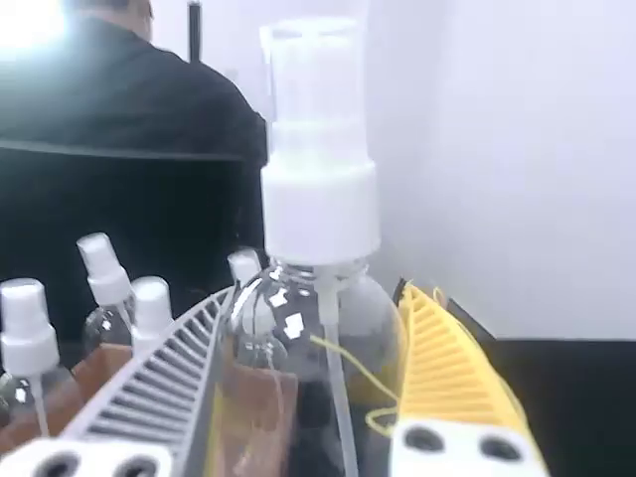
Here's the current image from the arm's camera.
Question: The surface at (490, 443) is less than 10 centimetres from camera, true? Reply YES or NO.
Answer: YES

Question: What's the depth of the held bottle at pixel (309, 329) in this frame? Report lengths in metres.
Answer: about 0.105 metres

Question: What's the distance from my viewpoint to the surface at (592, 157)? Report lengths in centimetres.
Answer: about 87.3 centimetres

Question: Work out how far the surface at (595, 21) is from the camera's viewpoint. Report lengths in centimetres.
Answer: about 81.2 centimetres

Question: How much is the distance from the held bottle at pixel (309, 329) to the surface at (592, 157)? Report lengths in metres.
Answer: about 0.960 metres

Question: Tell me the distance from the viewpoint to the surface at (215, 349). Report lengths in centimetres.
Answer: about 10.6 centimetres

